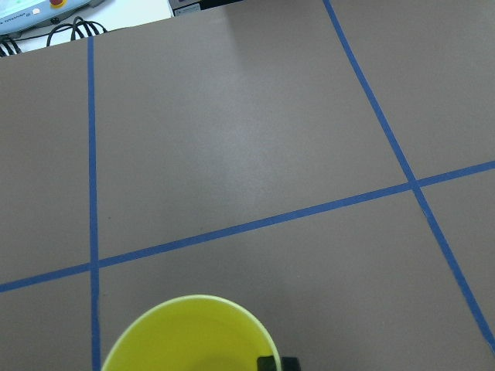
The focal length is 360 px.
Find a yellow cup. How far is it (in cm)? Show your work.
Position in the image: (195, 332)
Endpoints: (124, 332), (267, 332)
Size in pixels = 267 − 124 = 143 px
True size ≈ 7.7 cm
Distance from the camera = focal length × true size / size in pixels = 360 × 7.7 / 143 = 19.4 cm
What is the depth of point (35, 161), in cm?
50.4
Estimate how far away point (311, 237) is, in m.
0.424
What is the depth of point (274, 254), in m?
0.418
